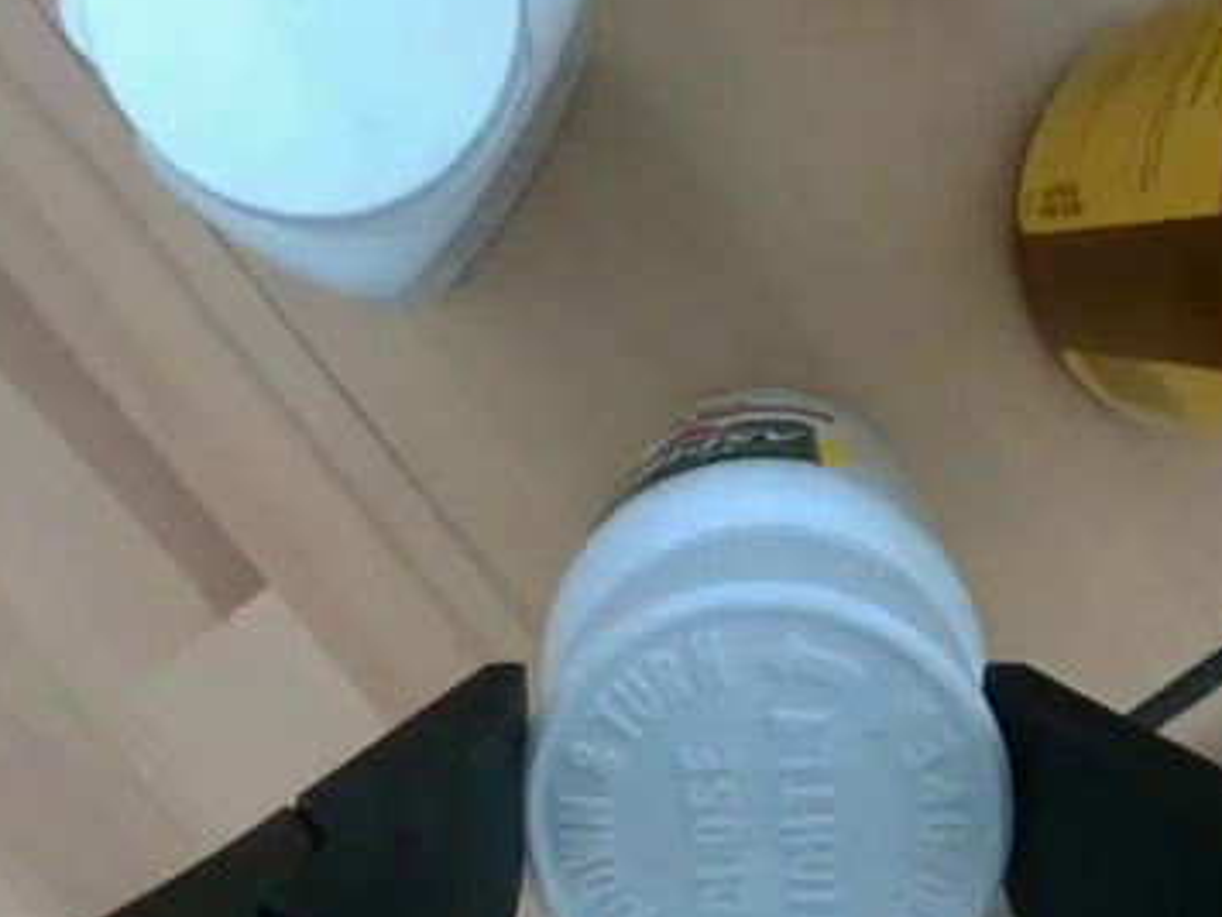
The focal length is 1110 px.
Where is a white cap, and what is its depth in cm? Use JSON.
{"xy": [293, 15], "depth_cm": 9.9}
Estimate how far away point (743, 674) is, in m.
0.09
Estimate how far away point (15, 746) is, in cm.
24.3
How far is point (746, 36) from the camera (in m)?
0.18
